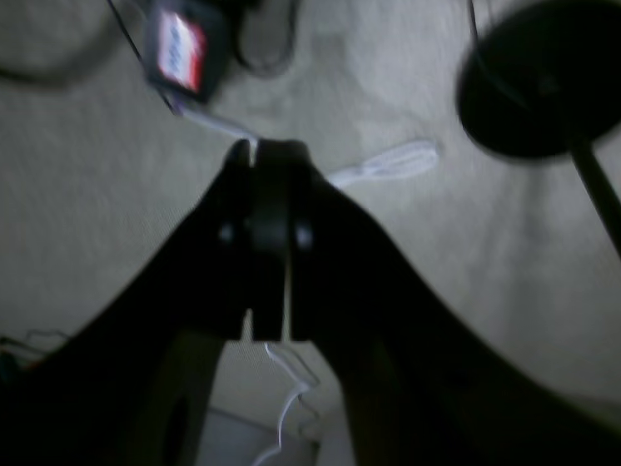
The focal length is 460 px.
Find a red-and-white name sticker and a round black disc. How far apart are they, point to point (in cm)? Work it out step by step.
Red-and-white name sticker: pixel (181, 49), depth ≈ 57.1 cm
Round black disc: pixel (565, 57), depth ≈ 54.3 cm
Gap across the image ≈ 46.6 cm
Depth gap = 57.1 - 54.3 = 2.8 cm
Straight-line distance = sqrt(gap across the image^2 + depth gap^2) = sqrt(46.6^2 + 2.8^2) = 46.7 cm
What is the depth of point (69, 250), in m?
1.040
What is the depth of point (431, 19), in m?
0.559
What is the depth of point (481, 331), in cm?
92.4
